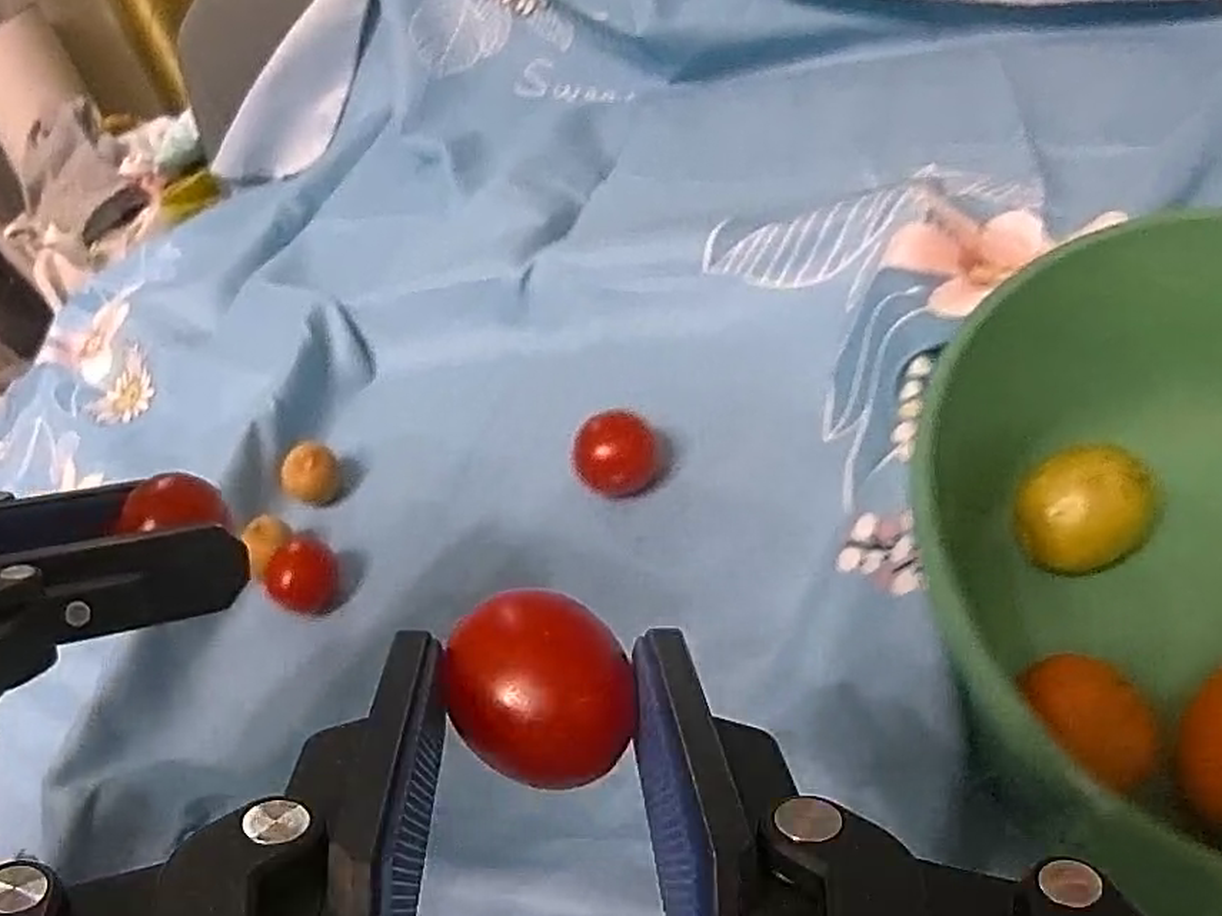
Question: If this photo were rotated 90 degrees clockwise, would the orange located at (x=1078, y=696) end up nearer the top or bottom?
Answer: Bottom.

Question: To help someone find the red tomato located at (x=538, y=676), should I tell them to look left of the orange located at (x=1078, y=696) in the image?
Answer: Yes.

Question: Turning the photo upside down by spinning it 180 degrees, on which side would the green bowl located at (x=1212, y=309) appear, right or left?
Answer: Left.

